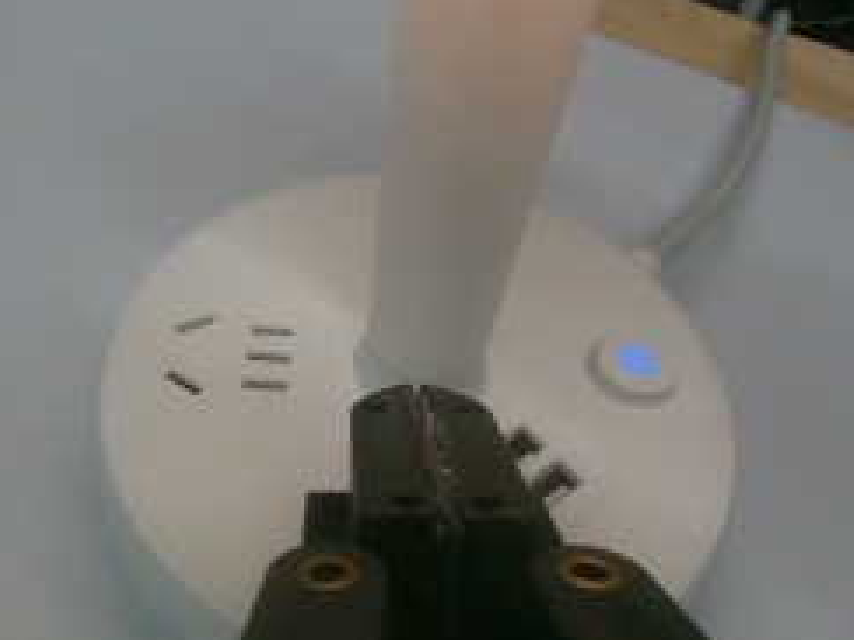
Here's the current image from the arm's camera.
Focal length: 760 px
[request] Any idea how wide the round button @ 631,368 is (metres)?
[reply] around 0.015m
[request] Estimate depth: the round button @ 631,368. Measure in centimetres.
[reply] around 14.0cm
